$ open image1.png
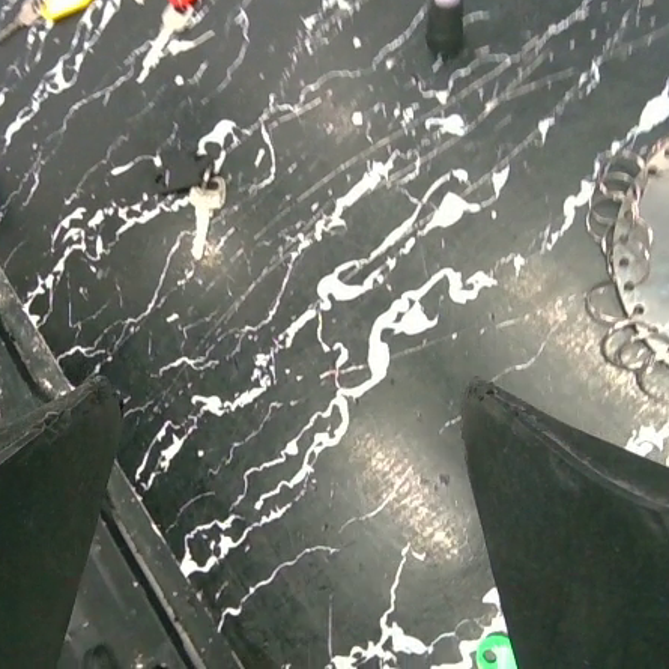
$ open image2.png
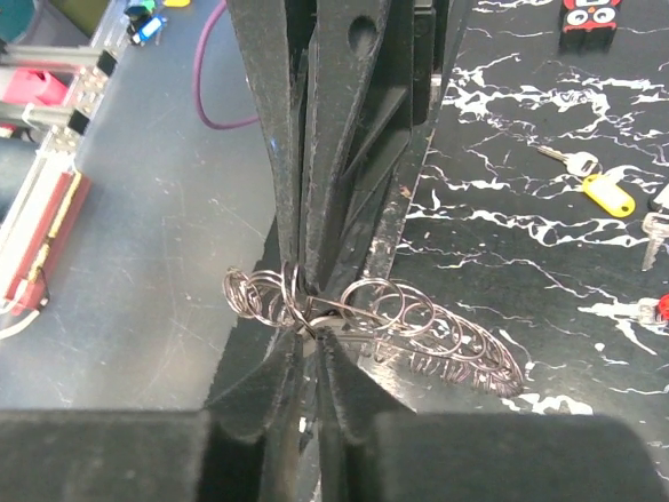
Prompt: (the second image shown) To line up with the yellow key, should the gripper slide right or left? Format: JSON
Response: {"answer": "right"}

